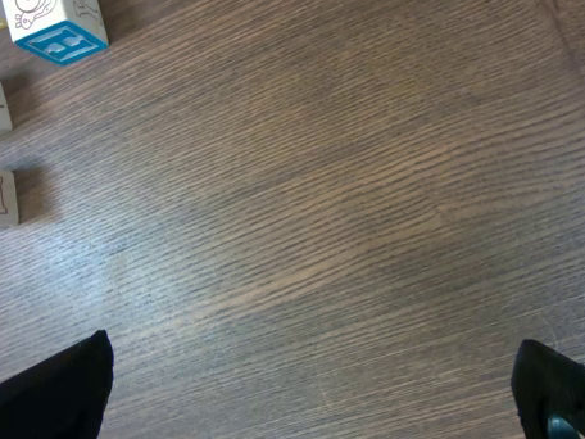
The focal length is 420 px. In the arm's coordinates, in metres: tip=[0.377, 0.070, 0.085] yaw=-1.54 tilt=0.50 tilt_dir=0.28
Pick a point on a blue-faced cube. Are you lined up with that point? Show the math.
Blue-faced cube: pixel (50, 3)
Where the gripper would land: (341, 294)
Gap right in the picture: about -0.128 m
Gap up in the picture: about 0.130 m
Picture right, in the arm's axes = (cos(yaw), sin(yaw)) = (cos(-1.54), sin(-1.54)) = (0.031, -1.000)
Picture up, in the arm's axes = (-sin(yaw), cos(yaw)) = (1.000, 0.031)
Move = gap right * picture right + gap up * picture up = -0.128 * (0.031, -1.000) + 0.130 * (1.000, 0.031) = (0.126, 0.132) m
Goal = tip + move = (0.377, 0.070) + (0.126, 0.132) = (0.503, 0.202) m
Distance to move = sqrt(0.126^2 + 0.132^2) = 0.182 m
Lined up (within 0.02 m)? 0.182 >= 0.02, so no
